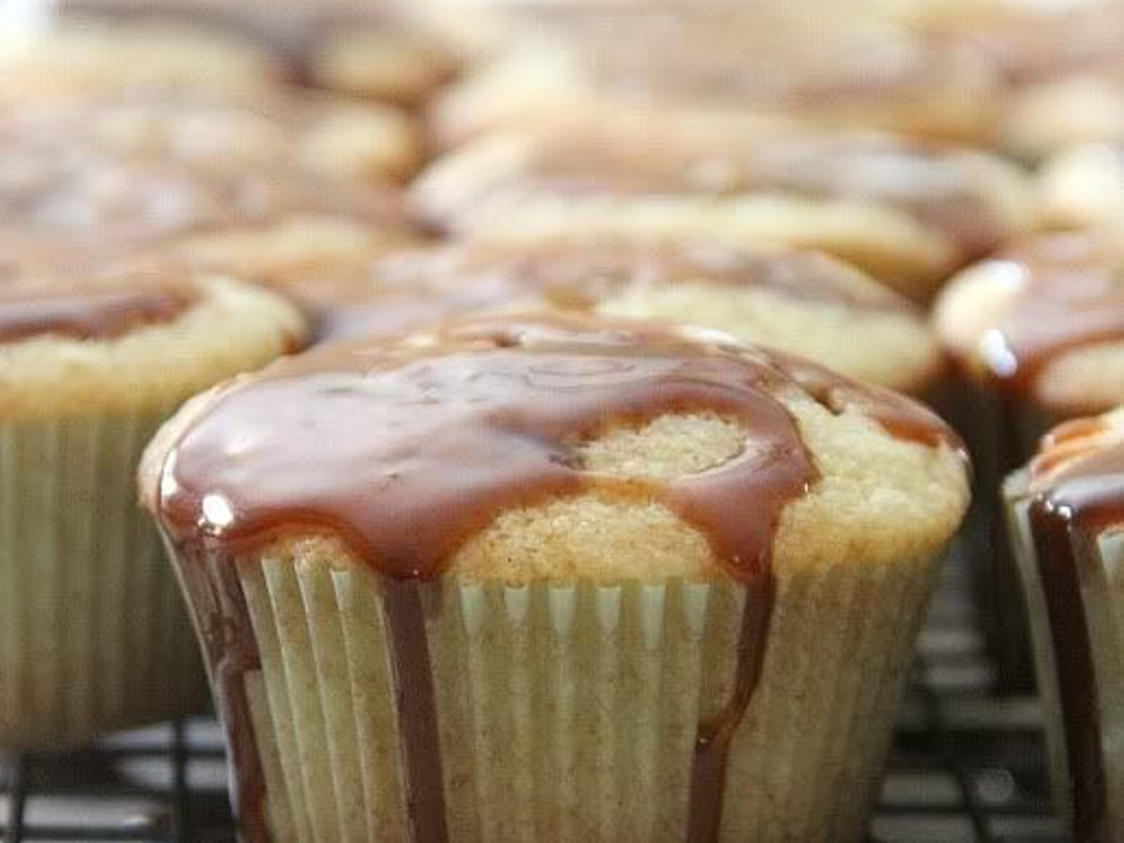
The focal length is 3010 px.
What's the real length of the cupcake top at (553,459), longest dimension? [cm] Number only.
7.0
